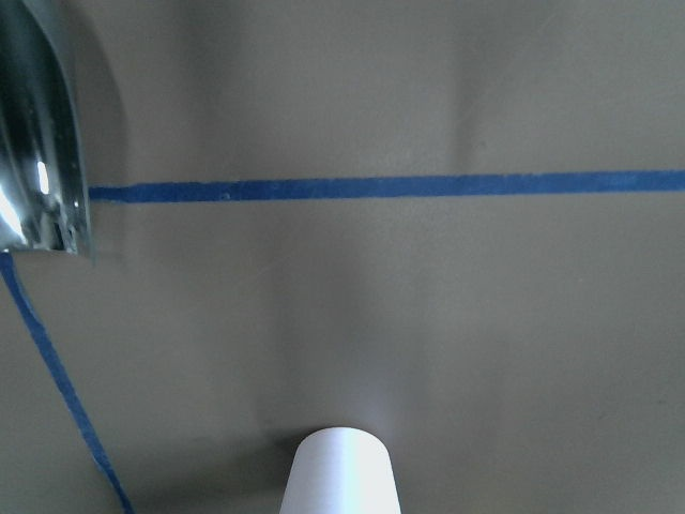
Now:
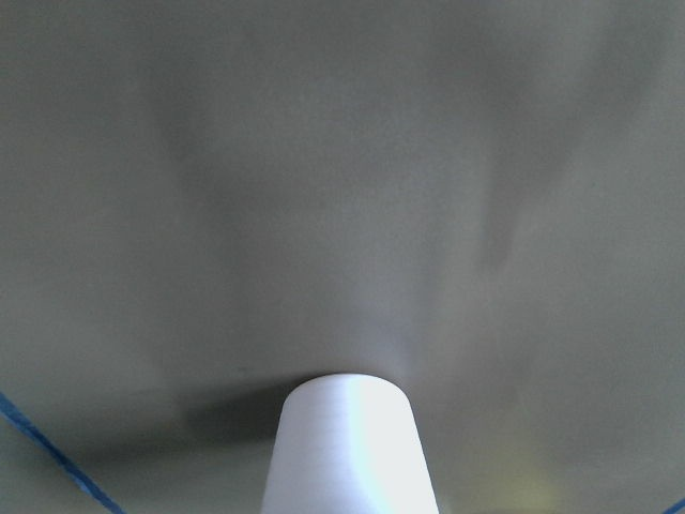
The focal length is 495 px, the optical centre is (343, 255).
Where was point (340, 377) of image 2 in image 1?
[337, 430]
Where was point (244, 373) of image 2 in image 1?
[270, 424]
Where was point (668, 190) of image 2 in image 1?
[530, 297]
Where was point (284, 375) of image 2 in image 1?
[298, 427]
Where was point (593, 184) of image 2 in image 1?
[483, 294]
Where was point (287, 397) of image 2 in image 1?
[298, 446]
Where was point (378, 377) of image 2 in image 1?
[365, 431]
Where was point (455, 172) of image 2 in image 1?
[399, 286]
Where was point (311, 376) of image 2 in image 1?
[317, 428]
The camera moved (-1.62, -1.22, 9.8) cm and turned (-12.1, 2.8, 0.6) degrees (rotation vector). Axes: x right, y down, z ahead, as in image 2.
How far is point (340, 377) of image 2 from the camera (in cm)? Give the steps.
Same point in image 1: (337, 430)
Lens distortion: small
Without the rotation = (337, 430) rotated by (12.1, -2.8, -0.6) degrees = (315, 319)
Disparity in y = 319 − 377 = -58 px
Pixels from centre = 319 − 255 = 64 px
Depth = (focal length × move down − pixels from centre × move ahead) / disparity = (495 × (-1.22) − 64 × 9.8) / (-58) = (-603.9 − 627.2) / (-58) = -1231.1 / (-58) = 21.2 cm
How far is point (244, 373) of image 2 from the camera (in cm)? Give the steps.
Same point in image 1: (270, 424)
Lens distortion: small
Without the rotation = (270, 424) rotated by (12.1, -2.8, -0.6) degrees = (250, 315)
Disparity in y = 315 − 373 = -58 px
Pixels from centre = 315 − 255 = 60 px
Depth = (focal length × move down − pixels from centre × move ahead) / disparity = (495 × (-1.22) − 60 × 9.8) / (-58) = (-603.9 − 588) / (-58) = -1191.9 / (-58) = 20.6 cm
